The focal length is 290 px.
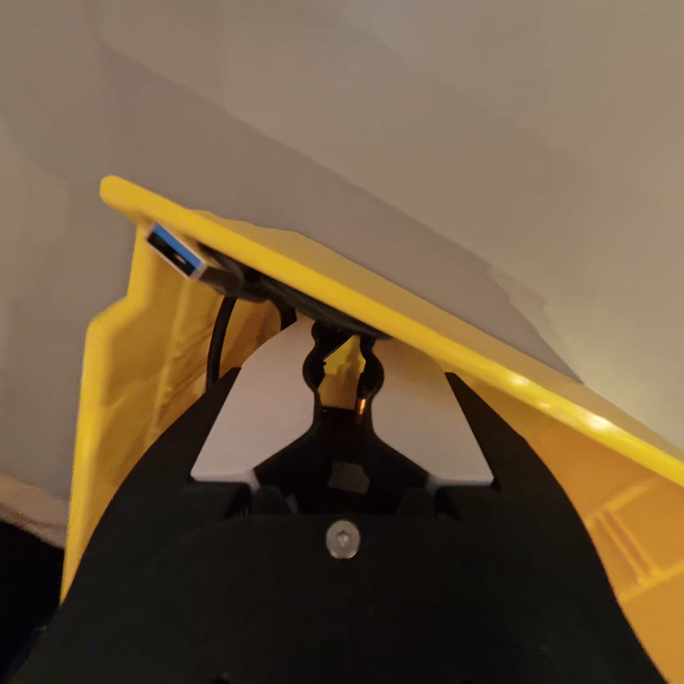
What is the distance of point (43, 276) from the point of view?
0.184 meters

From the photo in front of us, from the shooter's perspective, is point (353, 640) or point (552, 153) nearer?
point (353, 640)

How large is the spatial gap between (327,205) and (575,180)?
11.3cm

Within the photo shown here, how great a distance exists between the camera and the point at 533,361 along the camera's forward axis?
14.8 cm

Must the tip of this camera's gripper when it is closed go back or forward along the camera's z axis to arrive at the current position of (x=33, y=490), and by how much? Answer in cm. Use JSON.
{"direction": "forward", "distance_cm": 18.5}

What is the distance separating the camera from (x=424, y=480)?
6.3cm

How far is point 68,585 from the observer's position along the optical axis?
12.1 centimetres

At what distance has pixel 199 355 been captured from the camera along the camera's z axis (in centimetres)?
12.0

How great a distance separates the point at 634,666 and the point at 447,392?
0.056 m

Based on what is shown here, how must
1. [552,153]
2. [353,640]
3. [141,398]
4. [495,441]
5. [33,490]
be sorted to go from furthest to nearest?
[33,490] → [552,153] → [141,398] → [495,441] → [353,640]

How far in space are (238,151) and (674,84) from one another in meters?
0.182

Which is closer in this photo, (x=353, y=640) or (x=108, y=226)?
(x=353, y=640)

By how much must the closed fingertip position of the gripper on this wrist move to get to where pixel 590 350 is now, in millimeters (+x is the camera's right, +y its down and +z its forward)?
(135, 15, 13)

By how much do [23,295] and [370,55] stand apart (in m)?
0.252

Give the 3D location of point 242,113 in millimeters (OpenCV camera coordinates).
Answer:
(-47, -107, 134)

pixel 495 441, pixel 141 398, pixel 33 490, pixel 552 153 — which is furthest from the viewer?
pixel 33 490

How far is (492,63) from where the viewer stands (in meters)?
0.116

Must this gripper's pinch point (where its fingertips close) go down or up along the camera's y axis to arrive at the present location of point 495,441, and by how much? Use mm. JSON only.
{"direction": "down", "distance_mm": 35}

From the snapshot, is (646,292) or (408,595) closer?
(408,595)

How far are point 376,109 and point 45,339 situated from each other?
0.259 m

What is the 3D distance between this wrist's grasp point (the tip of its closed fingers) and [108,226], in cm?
14.8

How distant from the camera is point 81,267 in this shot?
178mm

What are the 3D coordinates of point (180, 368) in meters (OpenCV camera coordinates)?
(-0.063, 0.011, 0.112)

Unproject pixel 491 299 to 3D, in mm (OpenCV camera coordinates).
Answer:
(80, -23, 153)

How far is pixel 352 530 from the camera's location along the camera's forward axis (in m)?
0.051

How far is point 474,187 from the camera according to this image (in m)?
0.134
